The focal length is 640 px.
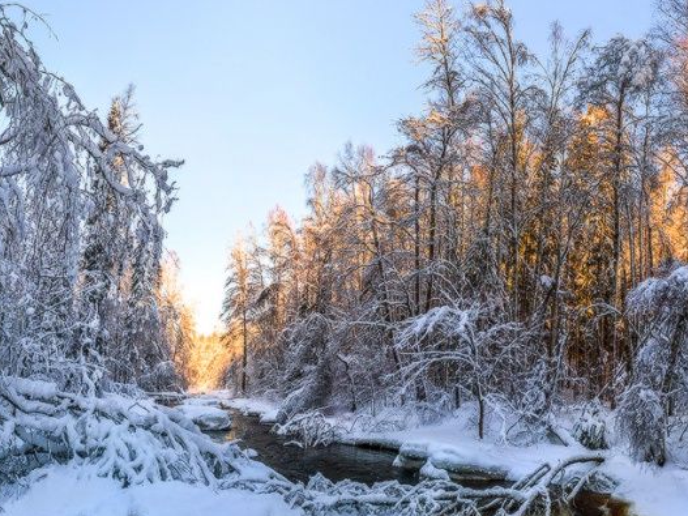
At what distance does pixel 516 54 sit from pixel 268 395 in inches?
824

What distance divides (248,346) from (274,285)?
23.7 feet

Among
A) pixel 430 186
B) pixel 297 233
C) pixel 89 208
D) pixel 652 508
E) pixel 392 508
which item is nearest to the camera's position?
pixel 89 208

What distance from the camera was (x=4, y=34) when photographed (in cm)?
422

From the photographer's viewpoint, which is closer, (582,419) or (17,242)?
(17,242)

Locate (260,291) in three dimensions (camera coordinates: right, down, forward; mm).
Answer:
(-4071, 1965, 35337)

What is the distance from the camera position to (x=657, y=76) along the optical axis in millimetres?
15167

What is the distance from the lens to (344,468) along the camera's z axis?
45.1ft

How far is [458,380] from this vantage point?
1624 cm

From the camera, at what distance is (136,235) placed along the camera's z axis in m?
4.83

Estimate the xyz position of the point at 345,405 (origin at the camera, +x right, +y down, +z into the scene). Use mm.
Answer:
(167, 5399, 23077)

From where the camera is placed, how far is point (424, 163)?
1942 cm

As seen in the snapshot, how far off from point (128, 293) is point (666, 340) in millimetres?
6551

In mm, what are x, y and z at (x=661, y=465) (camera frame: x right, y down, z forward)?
(5071, 3295, 9096)

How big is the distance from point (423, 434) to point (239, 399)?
2173 centimetres

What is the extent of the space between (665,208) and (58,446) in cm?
1977

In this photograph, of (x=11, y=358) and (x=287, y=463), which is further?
(x=287, y=463)

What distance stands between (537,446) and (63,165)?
11881mm

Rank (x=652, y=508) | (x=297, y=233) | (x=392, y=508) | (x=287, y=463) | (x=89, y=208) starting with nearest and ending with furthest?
(x=89, y=208)
(x=392, y=508)
(x=652, y=508)
(x=287, y=463)
(x=297, y=233)

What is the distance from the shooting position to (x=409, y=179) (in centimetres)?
1926

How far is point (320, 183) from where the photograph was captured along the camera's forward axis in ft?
106

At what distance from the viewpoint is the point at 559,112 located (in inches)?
656

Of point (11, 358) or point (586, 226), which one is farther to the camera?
point (586, 226)
